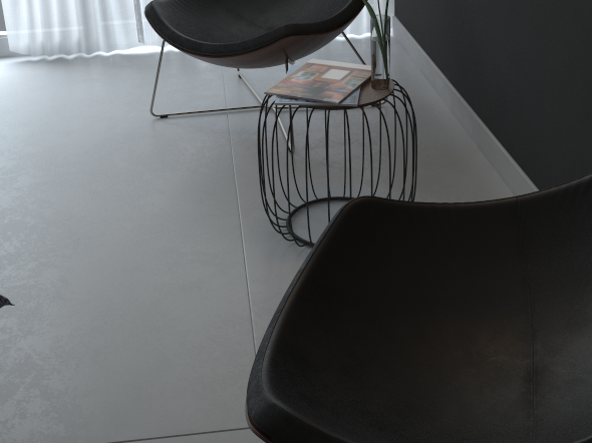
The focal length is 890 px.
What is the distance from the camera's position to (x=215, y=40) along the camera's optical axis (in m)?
3.29

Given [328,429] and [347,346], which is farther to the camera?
[347,346]

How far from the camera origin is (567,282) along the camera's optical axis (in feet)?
5.37

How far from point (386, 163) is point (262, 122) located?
1.94 ft

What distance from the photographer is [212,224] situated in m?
2.67

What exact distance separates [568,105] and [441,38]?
123 centimetres

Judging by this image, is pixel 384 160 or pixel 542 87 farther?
pixel 384 160

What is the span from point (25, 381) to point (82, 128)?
1.50m

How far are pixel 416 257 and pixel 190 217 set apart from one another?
1106 millimetres

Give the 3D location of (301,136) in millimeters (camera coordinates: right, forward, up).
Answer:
(20, 3217, 309)

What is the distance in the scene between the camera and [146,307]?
230 cm

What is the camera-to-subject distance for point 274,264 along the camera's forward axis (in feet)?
8.06

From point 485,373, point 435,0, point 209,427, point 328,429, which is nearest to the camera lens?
point 328,429

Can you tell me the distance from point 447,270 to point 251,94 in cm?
203

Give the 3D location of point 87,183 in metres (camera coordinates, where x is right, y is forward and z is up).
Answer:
(-0.69, 2.94, 0.13)

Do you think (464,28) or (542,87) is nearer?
(542,87)

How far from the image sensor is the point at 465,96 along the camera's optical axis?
10.5 feet

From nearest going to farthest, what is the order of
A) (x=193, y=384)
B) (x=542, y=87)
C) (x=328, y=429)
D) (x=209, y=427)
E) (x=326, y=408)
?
(x=328, y=429), (x=326, y=408), (x=209, y=427), (x=193, y=384), (x=542, y=87)

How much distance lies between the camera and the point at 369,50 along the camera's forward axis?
408cm

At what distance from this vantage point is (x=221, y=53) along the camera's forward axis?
9.78 feet

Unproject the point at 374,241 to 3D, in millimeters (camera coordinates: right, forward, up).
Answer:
(155, 1758, -37)

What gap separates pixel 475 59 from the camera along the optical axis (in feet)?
9.94

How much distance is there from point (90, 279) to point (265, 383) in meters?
1.18
